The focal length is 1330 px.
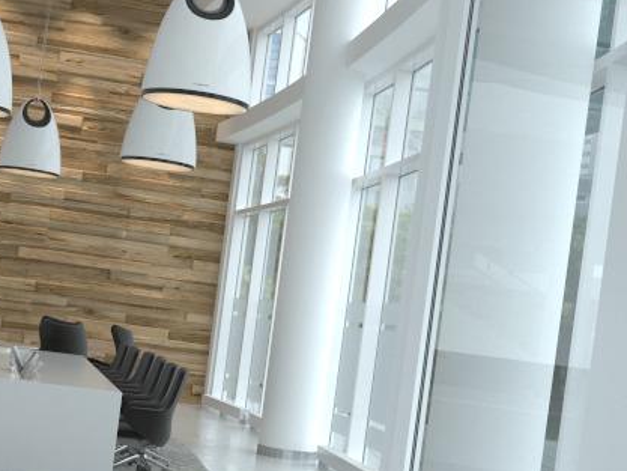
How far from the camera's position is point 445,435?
5162mm

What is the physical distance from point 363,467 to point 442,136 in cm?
750

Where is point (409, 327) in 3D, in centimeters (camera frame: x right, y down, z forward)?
(38, 37, 531)

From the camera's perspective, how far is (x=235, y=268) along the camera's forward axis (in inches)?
848

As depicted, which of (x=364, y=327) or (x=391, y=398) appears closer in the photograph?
(x=391, y=398)

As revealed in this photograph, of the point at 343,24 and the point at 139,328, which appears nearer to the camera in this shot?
the point at 343,24

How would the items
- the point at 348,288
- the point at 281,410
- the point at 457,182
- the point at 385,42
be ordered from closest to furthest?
the point at 457,182 < the point at 385,42 < the point at 281,410 < the point at 348,288

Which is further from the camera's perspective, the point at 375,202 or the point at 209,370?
the point at 209,370

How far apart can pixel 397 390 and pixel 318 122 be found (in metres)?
9.47

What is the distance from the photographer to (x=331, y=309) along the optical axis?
576 inches

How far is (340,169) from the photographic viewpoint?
48.0ft

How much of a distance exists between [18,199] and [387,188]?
915 centimetres

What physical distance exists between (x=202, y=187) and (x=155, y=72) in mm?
11387

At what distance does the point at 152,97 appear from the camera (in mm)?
10665

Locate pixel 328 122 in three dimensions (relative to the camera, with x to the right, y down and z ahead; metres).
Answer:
(0.16, -1.21, 14.62)

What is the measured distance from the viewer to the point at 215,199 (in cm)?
2186

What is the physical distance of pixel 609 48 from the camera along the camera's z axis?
16.2ft

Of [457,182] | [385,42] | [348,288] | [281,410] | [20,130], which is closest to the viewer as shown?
[457,182]

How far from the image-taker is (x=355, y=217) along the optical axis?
1551 cm

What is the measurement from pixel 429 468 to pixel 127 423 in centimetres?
572

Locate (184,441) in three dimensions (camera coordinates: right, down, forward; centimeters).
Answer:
(-145, 232, 1483)

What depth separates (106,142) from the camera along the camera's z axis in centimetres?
2157

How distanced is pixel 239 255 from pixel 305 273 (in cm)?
716
